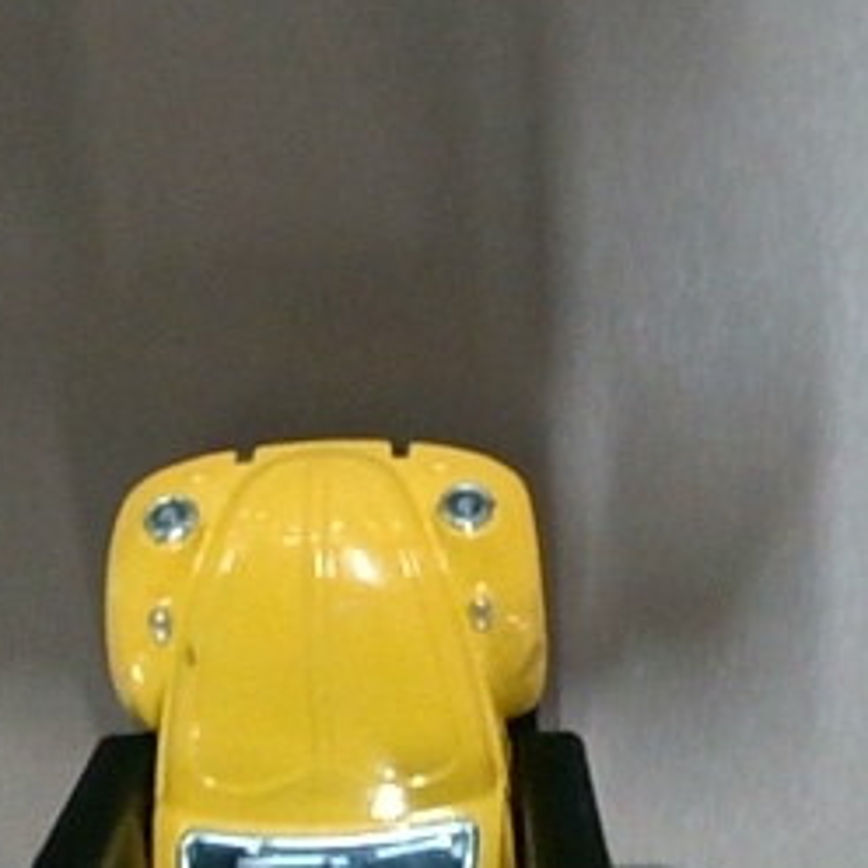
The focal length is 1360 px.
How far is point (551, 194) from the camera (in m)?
0.147
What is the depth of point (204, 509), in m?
0.135
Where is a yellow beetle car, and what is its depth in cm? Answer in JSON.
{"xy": [327, 631], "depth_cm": 12.7}
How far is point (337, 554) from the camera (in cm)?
12.9
